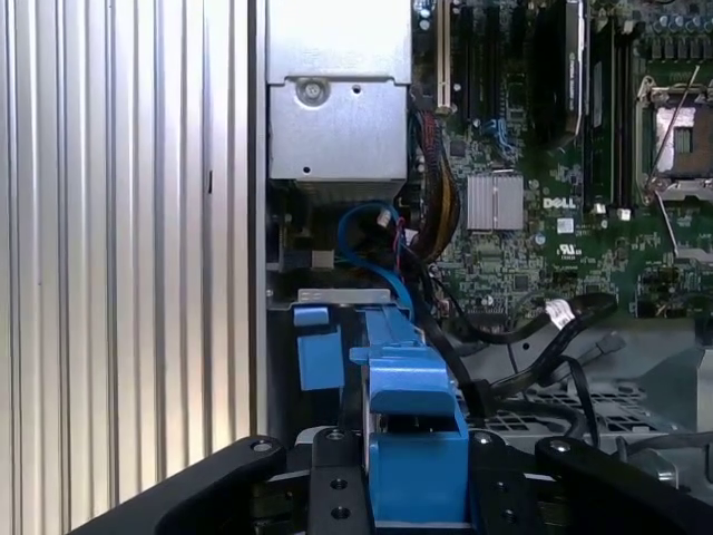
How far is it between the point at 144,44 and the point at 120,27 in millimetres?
23

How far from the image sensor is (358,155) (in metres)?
0.199

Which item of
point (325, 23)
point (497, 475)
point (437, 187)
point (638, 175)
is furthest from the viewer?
point (638, 175)

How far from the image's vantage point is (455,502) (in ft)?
0.321

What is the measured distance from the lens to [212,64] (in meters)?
0.361

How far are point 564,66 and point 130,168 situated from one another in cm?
33.2

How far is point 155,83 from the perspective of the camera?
0.359 meters

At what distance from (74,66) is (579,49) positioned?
0.381 metres

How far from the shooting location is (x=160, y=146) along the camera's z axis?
0.360 metres

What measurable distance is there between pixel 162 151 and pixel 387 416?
13.08 inches

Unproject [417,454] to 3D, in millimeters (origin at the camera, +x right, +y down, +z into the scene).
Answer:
(14, 41, 100)

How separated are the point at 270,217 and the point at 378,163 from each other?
5.9 cm

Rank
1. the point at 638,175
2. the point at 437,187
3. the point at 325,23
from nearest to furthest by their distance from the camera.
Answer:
the point at 325,23 → the point at 437,187 → the point at 638,175

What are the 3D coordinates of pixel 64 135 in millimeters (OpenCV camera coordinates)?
(-240, -113, 357)

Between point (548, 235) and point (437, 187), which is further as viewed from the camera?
point (548, 235)

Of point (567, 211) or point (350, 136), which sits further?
point (567, 211)

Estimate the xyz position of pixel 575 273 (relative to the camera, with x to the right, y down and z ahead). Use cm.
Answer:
(17.1, 0.1, 34.3)

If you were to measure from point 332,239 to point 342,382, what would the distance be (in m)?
0.101

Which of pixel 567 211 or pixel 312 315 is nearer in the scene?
pixel 312 315

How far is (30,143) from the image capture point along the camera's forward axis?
35.6 cm

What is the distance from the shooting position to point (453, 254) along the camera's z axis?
0.345m

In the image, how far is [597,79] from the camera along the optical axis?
0.326 meters

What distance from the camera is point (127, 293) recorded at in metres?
0.360
